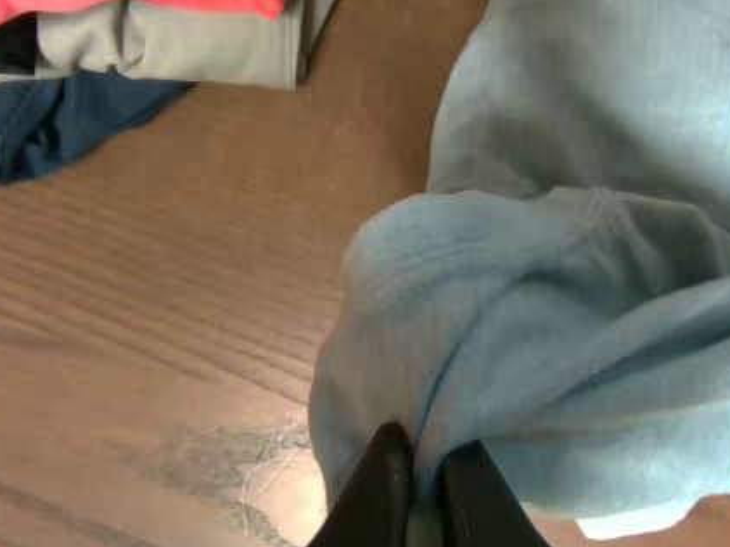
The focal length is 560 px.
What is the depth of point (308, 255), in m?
0.24
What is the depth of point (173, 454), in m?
0.24
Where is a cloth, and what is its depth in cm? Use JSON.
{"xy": [704, 272], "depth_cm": 21.8}
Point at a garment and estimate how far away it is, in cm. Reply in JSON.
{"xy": [154, 42], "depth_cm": 20.4}
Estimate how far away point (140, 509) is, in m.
0.23
